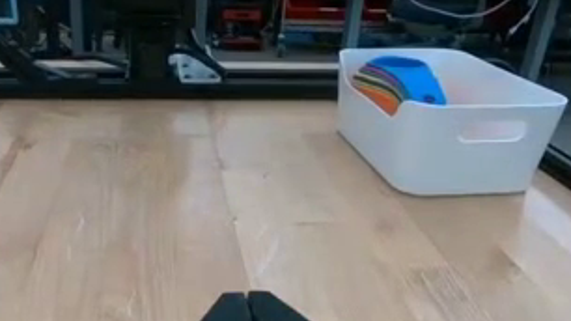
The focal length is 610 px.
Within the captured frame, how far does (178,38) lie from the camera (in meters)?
0.731

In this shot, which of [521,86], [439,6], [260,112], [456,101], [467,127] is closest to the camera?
[467,127]

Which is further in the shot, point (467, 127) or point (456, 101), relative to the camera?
point (456, 101)

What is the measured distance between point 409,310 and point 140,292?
164 mm

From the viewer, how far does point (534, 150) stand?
0.529 metres

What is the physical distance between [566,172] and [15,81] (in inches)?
22.91

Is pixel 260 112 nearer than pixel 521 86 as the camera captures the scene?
No

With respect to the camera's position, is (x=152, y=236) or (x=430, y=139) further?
(x=430, y=139)

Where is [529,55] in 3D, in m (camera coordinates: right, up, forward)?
(1.408, 0.609, 3.918)

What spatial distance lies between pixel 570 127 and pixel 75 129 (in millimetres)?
3386

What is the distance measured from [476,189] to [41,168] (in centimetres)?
37.2

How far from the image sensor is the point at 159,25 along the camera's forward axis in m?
0.702

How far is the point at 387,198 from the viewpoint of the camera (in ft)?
1.707

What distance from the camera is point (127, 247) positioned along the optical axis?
40.7cm

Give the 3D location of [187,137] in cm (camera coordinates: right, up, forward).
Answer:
(-10.1, 2.3, 61.4)

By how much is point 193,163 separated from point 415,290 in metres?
0.242

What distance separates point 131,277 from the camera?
374 millimetres

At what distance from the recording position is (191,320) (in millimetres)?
342

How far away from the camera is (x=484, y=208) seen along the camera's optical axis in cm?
52.2

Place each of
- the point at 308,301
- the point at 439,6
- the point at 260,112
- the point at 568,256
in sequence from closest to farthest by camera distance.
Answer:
the point at 308,301
the point at 568,256
the point at 260,112
the point at 439,6

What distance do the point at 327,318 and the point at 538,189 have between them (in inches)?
11.43

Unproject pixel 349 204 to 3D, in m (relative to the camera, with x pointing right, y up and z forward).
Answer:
(0.050, -0.037, 0.506)

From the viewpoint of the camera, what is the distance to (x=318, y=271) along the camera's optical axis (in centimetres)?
40.5
